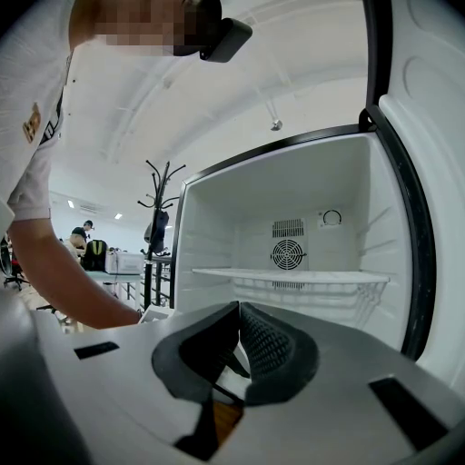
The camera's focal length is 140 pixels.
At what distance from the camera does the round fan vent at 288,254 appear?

35.9 centimetres

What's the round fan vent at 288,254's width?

8.2 centimetres

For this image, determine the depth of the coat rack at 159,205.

91.8 centimetres

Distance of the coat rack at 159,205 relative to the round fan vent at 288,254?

94.8 centimetres

